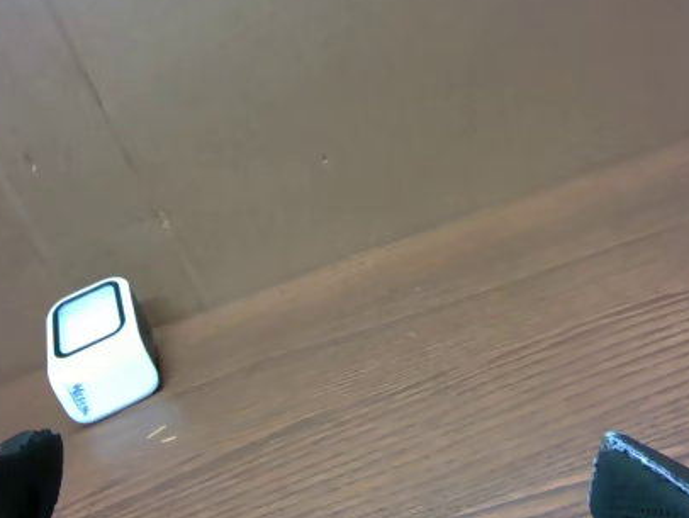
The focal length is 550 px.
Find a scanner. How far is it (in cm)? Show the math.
Pixel: (99, 371)
Endpoints: (47, 368), (141, 336)
Size in pixels = √((141 - 47)² + (368 - 336)²) = 99 px
Real size ≈ 9.3 cm
Distance from the camera = focal length × real size / size in pixels = 550 × 9.3 / 99 = 51.7 cm
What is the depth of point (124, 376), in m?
0.517
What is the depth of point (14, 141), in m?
0.588
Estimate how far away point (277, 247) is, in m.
0.651
